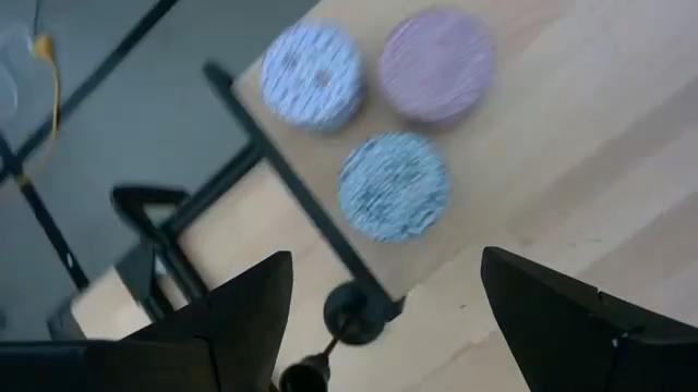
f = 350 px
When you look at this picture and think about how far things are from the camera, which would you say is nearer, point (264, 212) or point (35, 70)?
Point (264, 212)
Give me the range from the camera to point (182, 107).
140.8 centimetres
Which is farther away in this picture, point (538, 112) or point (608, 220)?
Point (608, 220)
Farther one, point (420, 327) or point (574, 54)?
Point (420, 327)
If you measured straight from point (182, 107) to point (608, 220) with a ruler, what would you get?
146.8 centimetres
